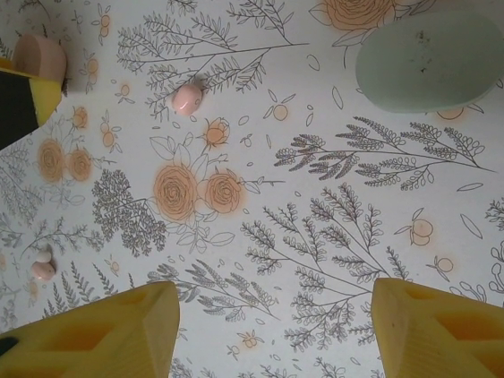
does moving the pale green case located at (430, 60) to the pink earbud mean bringing it closer to the camera or farther from the camera?

farther

quick one: gripper goes right, does it move away from the pale green case located at (430, 60)?

no

Horizontal direction for moving the pale green case located at (430, 60) to the pink earbud? (left/right)

left

